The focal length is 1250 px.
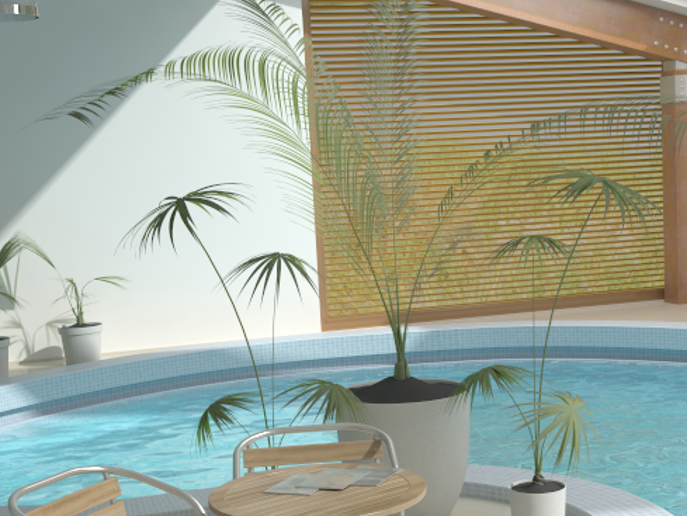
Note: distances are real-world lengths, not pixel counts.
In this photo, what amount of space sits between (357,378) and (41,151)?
369cm

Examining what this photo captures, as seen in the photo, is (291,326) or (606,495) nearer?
(606,495)

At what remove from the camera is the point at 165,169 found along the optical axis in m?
12.3

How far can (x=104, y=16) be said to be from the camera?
39.7 ft

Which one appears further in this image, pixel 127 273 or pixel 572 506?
pixel 127 273

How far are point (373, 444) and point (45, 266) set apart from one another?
7846mm

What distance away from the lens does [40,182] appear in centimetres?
1202

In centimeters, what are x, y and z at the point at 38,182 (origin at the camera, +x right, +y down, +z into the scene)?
(-289, -71, 1202)

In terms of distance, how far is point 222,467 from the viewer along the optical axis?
332 inches

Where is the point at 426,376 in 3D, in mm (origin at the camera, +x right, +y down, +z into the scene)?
(772, 1100, 11539)

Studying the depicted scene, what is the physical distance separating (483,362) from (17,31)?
17.7 ft

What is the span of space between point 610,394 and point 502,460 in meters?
2.32

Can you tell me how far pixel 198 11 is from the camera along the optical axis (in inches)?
486

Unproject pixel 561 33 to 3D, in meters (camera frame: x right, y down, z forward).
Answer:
(2.29, -2.35, 13.23)

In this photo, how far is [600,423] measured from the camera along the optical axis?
909 cm

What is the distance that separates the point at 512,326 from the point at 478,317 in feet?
4.64

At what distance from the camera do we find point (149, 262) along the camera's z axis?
12346 mm

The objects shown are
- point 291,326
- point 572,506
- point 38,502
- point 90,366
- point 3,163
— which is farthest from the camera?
point 291,326

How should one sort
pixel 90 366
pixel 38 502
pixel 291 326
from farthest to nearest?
pixel 291 326 > pixel 90 366 > pixel 38 502

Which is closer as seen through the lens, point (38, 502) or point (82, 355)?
point (38, 502)

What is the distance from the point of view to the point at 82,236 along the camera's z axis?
12.2 m

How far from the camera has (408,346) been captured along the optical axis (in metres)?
12.2

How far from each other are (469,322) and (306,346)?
6.66ft
